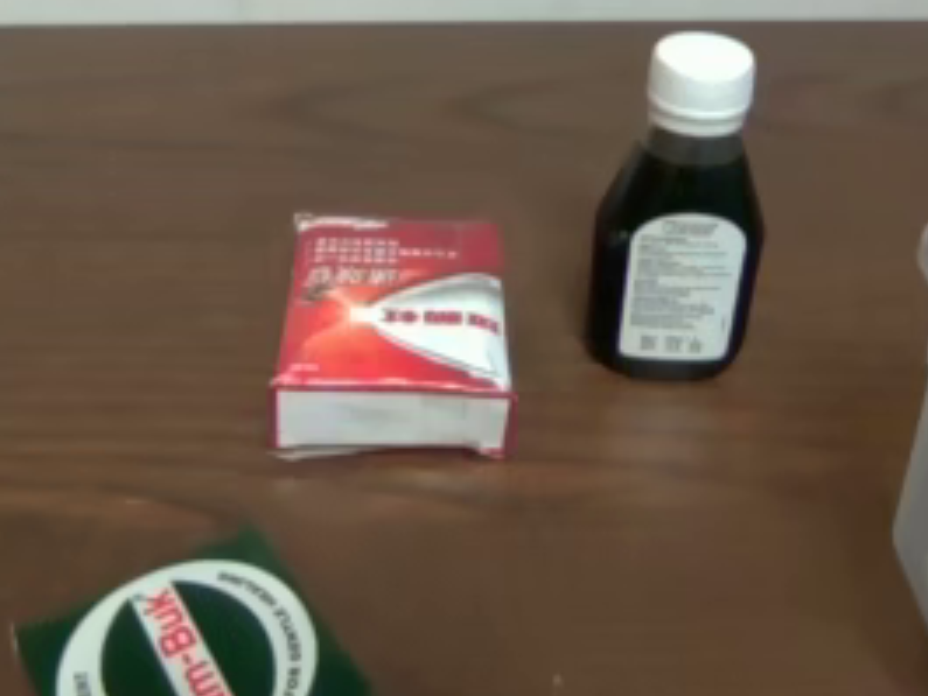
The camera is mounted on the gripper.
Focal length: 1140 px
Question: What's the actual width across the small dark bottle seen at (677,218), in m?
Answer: 0.048 meters

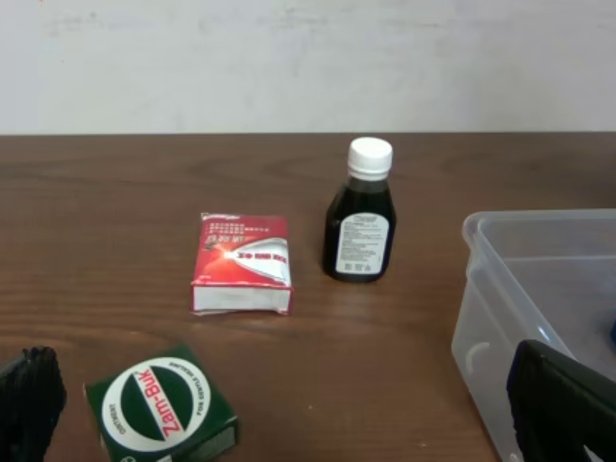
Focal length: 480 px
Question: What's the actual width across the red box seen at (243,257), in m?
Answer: 0.066 meters

